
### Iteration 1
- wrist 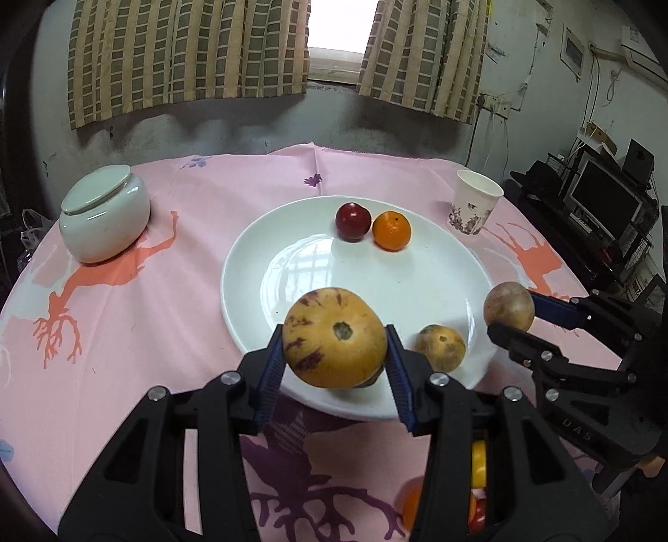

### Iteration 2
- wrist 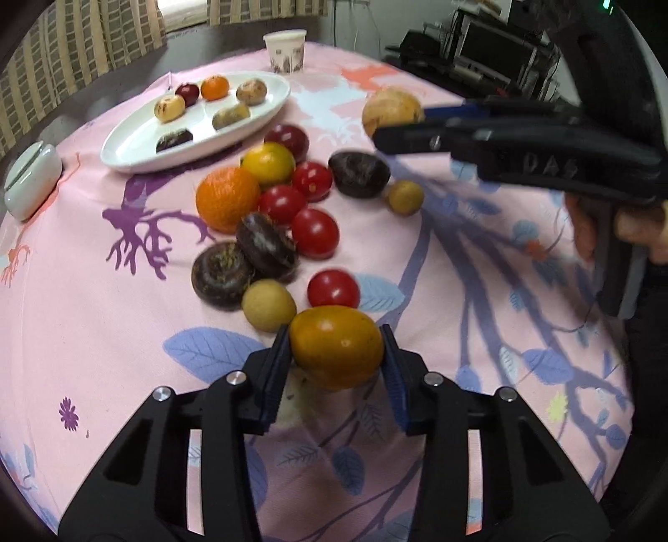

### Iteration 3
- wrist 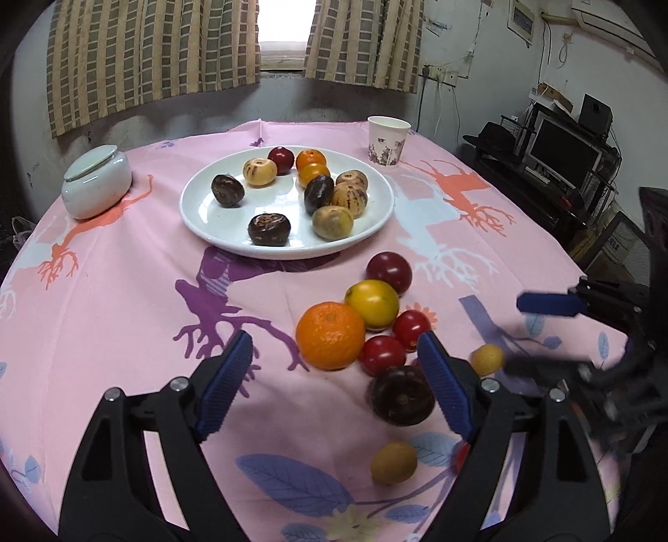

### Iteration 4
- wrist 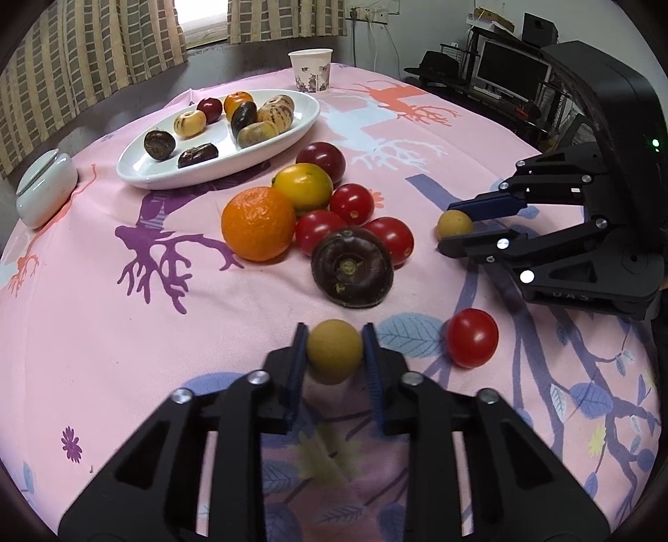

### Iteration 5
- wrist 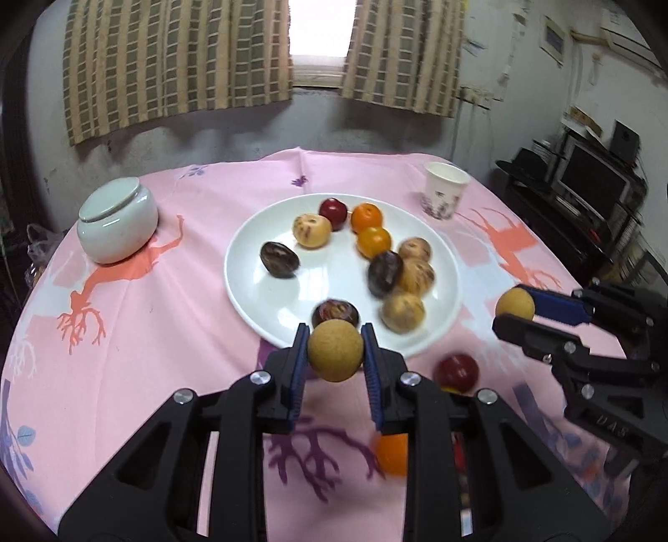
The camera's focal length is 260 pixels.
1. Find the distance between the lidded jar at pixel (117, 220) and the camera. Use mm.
238 millimeters.
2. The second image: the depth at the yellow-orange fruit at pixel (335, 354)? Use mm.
92 millimeters.
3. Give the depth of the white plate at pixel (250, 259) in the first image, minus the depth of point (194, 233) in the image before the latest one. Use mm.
62 millimeters.
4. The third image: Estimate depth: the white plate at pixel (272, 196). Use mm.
315 millimeters.
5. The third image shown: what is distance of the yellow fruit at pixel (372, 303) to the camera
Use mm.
179 millimeters.
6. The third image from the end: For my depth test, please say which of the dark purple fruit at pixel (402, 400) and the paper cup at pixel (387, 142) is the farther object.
The paper cup.
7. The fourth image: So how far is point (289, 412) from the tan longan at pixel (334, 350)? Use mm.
36 millimeters.
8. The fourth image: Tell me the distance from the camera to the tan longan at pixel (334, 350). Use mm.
99 millimeters.
